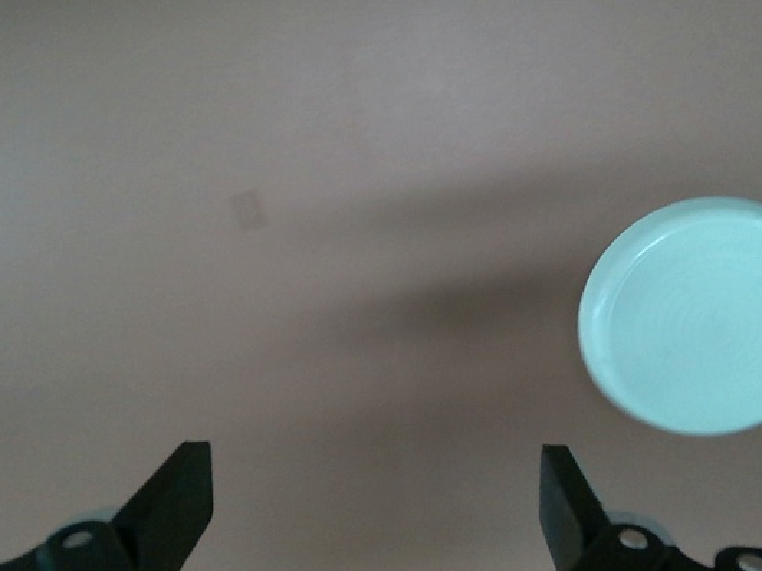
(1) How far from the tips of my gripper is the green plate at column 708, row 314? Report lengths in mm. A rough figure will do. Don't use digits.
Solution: Three hundred forty-three millimetres.
